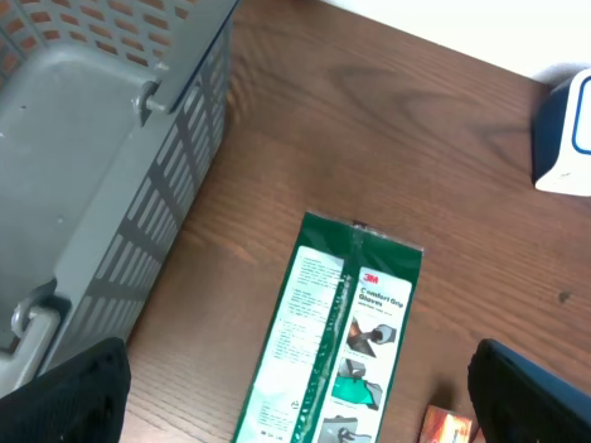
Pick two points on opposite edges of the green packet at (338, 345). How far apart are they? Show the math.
Real size ~ 13.5 cm
Endpoints: (271, 325), (396, 364)
Apparent size = sqrt((396 - 271)**2 + (364 - 325)**2) = 131 px
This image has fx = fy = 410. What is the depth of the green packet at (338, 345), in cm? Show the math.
Distance from the camera = focal length * real size / apparent size = 410 * 13.5 / 131 = 42.3 cm
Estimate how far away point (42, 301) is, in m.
0.159
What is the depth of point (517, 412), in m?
0.077
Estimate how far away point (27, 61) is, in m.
0.440
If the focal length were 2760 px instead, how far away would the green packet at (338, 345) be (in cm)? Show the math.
Distance from the camera = focal length * real size / apparent size = 2760 * 13.5 / 131 = 284.4 cm
